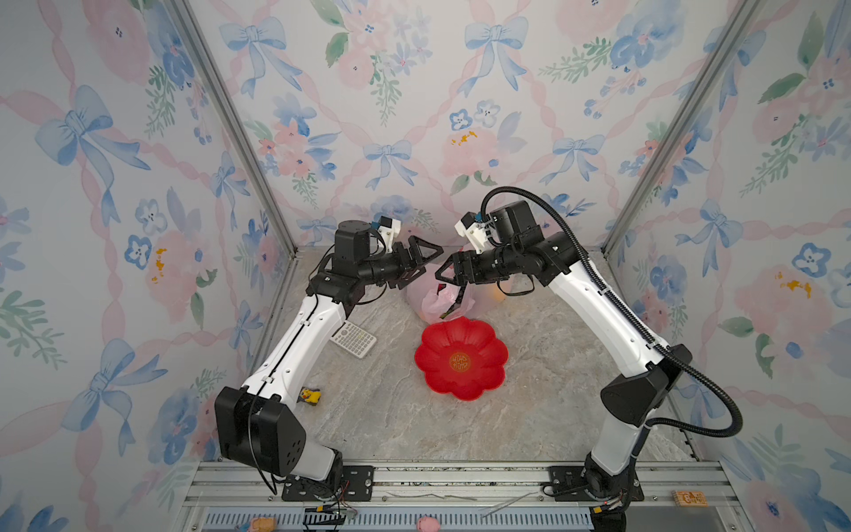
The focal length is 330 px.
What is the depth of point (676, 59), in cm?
81.0
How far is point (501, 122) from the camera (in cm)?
93.7
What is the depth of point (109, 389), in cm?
54.9
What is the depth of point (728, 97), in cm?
79.0
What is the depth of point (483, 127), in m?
0.945
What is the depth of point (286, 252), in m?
1.254
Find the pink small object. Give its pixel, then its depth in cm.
(426, 523), 69.1 cm
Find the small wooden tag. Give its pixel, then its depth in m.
(686, 498), 0.732 m
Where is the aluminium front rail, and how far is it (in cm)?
(686, 495), 73.4 cm
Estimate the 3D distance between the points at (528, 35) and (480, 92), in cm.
15.9
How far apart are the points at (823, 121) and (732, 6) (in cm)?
36.1
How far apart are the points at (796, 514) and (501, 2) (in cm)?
119.3
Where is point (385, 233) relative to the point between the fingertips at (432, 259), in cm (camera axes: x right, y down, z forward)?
-10.2, -5.2, -2.8
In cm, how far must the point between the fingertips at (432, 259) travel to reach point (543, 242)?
27.2
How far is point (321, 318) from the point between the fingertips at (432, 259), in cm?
30.6
